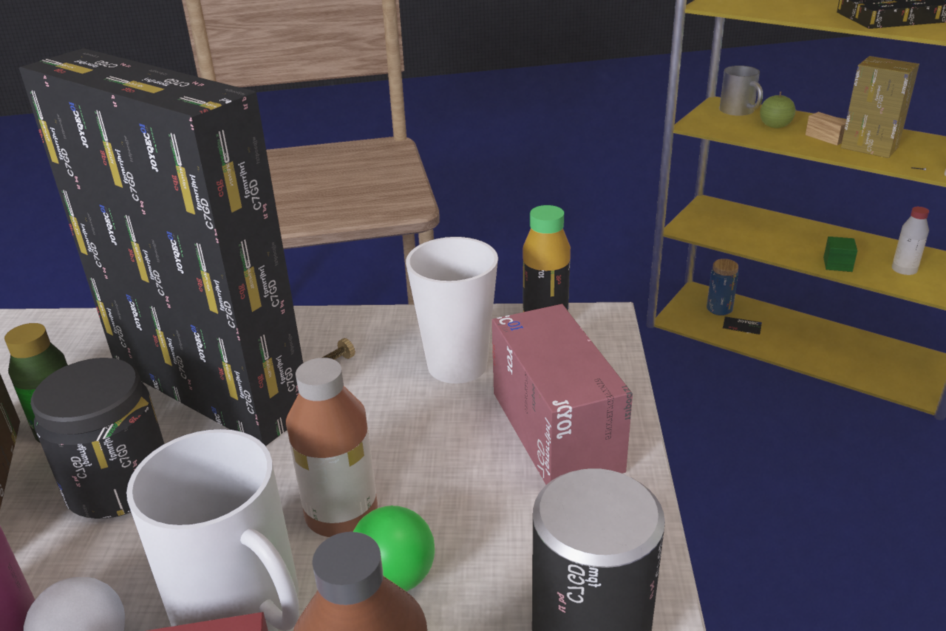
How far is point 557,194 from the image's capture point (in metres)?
2.724

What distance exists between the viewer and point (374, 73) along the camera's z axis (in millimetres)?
1851

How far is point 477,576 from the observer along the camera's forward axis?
59.5cm

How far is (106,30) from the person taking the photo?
11.105ft

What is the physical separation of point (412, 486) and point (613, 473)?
20.2 centimetres

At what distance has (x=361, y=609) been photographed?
38.6 cm

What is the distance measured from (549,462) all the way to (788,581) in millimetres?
1008

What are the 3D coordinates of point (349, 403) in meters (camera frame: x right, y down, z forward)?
(-0.083, 0.059, 0.590)

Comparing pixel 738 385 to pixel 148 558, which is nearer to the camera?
pixel 148 558

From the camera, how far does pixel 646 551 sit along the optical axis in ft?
1.547

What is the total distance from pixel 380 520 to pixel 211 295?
0.700ft

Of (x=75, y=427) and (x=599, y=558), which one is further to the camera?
(x=75, y=427)

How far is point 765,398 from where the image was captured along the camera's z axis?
6.127ft

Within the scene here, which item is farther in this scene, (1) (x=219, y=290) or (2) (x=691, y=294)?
(2) (x=691, y=294)

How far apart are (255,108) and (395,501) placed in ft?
0.982

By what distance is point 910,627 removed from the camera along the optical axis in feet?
4.545

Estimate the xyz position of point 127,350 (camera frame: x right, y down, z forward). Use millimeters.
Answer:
(-306, 31, 777)

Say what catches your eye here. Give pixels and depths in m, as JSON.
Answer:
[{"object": "bottle", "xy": [546, 260], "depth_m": 0.789}, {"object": "jar", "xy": [95, 432], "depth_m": 0.608}]
